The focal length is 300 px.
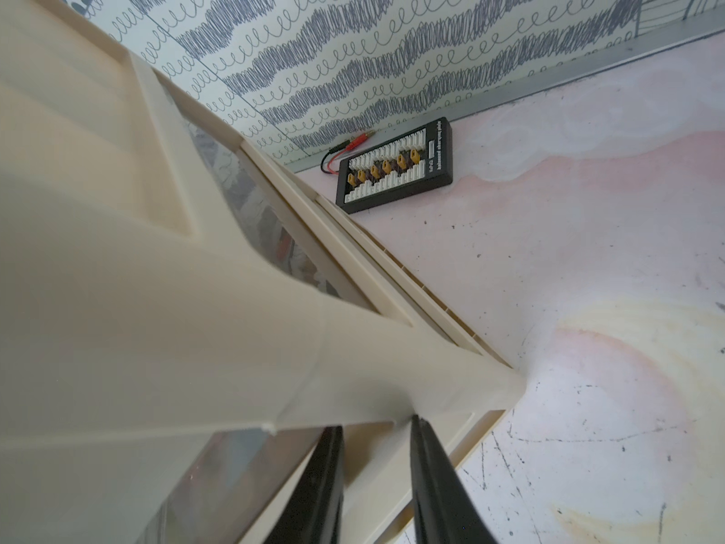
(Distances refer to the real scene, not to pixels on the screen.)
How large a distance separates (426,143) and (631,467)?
286mm

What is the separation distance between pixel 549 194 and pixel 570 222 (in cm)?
2.9

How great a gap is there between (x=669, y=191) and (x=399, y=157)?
221 mm

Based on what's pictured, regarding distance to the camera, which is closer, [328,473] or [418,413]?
[328,473]

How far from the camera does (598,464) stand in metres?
0.18

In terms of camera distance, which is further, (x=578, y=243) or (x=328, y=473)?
(x=578, y=243)

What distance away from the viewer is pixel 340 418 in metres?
0.08

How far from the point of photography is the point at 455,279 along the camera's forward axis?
27.3cm

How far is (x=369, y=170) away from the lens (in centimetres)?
35.5

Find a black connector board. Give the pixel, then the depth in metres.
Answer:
(393, 165), 0.336 metres

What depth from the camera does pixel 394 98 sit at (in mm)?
361

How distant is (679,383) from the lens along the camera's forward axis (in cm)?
17.2

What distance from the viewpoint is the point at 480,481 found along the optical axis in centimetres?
21.7

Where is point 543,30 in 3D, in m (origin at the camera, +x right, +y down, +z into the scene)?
(0.162, -0.201, 0.261)

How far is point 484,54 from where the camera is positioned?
29.2 cm

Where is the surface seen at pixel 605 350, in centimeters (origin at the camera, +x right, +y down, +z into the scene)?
(16.1, 4.8, 19.6)

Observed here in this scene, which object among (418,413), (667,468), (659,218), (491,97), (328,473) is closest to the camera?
(328,473)

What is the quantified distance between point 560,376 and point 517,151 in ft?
0.60
